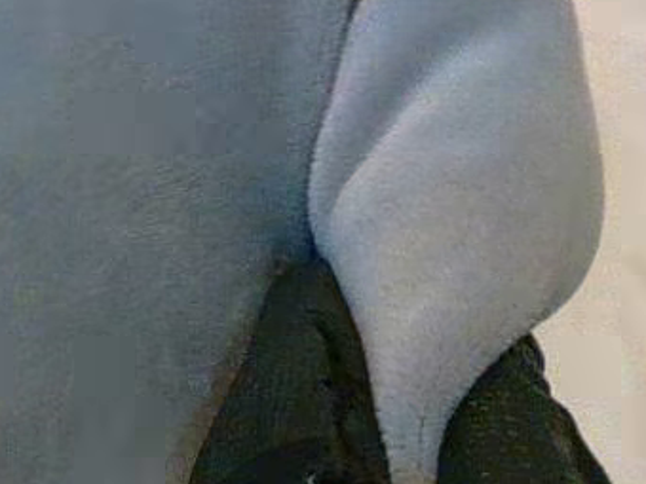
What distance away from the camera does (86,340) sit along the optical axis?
8.0 centimetres

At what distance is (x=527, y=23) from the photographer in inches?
3.92

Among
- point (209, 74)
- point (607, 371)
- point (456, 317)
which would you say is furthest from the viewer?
point (607, 371)

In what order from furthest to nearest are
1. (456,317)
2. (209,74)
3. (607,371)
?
(607,371), (209,74), (456,317)

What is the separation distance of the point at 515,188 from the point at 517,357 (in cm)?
1.9

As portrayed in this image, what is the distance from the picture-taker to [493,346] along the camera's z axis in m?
0.074

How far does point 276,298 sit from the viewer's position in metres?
0.085

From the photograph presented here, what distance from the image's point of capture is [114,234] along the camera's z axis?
0.280ft

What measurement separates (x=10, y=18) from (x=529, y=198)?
63 millimetres

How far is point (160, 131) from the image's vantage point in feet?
0.299

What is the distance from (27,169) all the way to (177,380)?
2.8 cm

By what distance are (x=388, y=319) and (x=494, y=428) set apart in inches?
0.57

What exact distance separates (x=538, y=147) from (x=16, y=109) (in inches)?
2.33

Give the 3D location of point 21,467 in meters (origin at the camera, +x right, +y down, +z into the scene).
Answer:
(-0.029, 0.021, 0.073)

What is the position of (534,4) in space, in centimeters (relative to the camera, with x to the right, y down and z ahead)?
(2.8, -3.1, 10.2)

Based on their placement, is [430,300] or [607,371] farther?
[607,371]

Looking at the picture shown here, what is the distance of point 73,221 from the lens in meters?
0.083

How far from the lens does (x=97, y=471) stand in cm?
7.7

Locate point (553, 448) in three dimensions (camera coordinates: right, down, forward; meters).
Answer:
(0.020, 0.018, 0.066)

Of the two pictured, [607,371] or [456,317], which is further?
[607,371]

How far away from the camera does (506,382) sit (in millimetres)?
72
